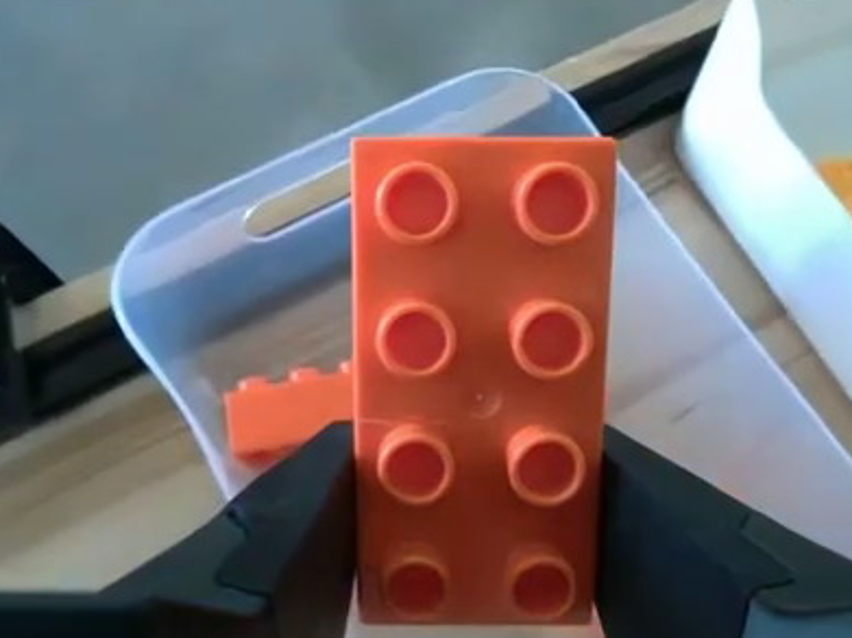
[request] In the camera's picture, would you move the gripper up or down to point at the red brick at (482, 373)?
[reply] up
